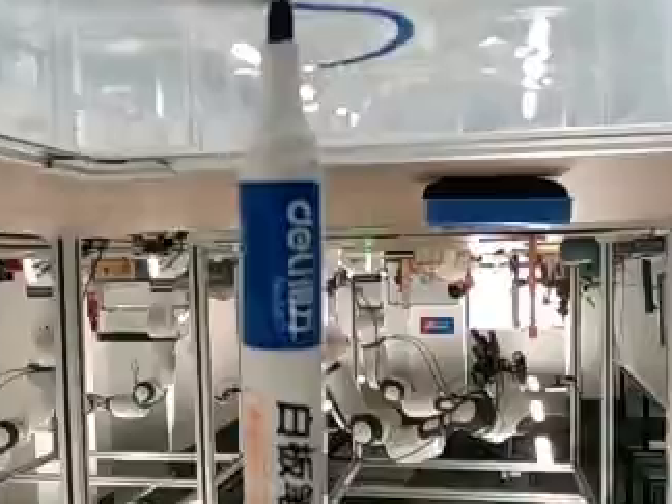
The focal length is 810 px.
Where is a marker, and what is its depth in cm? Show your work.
Pixel: (281, 169)
Endpoints: (242, 383), (319, 382)
Span in pixels = sqrt((319 - 242)**2 + (383 - 382)**2) = 77 px
True span ~ 1.3 cm
Depth = focal length * true span / span in pixels = 810 * 1.3 / 77 = 13.7 cm
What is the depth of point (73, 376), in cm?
146.8
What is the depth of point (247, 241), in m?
0.129
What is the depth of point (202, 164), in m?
0.355
